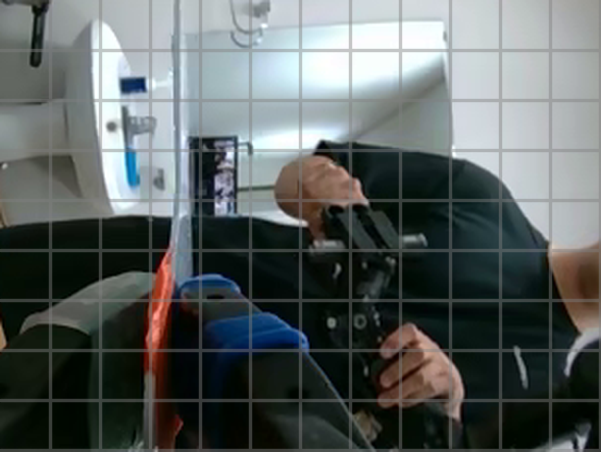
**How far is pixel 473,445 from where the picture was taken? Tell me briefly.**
Approximately 82 cm.

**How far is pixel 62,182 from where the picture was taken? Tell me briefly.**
230 cm.

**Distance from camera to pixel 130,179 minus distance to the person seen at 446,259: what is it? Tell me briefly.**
Close to 124 cm.

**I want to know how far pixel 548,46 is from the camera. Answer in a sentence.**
That's 235 cm.

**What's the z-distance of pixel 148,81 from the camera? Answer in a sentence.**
It's 230 cm away.

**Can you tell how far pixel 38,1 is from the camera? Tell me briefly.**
213 cm or so.

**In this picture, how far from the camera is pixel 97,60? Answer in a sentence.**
It's about 201 cm away.

